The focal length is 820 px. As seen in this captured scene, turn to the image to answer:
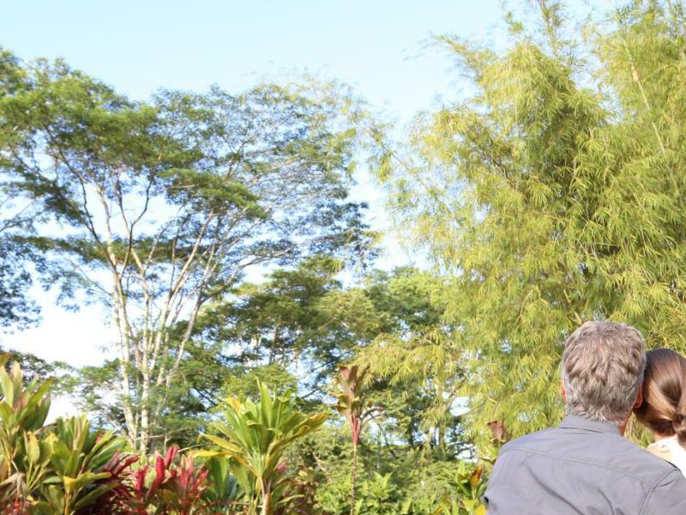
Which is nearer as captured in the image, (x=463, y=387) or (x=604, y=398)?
(x=604, y=398)

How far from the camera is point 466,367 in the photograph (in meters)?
6.85

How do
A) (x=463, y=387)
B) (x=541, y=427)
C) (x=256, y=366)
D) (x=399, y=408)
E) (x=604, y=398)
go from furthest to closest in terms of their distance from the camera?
(x=256, y=366) → (x=399, y=408) → (x=463, y=387) → (x=541, y=427) → (x=604, y=398)

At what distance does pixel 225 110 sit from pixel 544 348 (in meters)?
10.6

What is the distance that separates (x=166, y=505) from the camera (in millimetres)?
3676

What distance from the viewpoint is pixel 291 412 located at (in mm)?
3493

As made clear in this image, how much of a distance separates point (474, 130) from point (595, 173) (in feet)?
3.32

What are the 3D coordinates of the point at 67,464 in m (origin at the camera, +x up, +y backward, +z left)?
(-0.71, -2.78, 0.95)

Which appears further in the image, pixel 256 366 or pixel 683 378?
pixel 256 366

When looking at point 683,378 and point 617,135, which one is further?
point 617,135

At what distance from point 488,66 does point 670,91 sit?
4.48ft

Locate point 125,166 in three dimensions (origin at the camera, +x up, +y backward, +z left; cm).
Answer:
(159, -1441, 380)

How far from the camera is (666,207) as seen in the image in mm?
5110

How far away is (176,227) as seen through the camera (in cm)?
1496

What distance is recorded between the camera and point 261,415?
342 centimetres

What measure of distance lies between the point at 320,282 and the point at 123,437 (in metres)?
12.4

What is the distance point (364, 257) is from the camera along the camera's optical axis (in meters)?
15.3

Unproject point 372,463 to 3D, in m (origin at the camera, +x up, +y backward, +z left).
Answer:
(-3.00, -11.80, -0.43)

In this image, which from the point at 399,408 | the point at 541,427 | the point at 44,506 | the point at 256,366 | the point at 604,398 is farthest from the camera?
the point at 256,366

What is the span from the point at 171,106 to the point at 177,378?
15.6 ft

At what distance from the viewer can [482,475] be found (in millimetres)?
5300

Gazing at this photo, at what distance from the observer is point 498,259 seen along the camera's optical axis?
5.60 m

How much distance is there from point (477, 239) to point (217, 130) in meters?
9.71
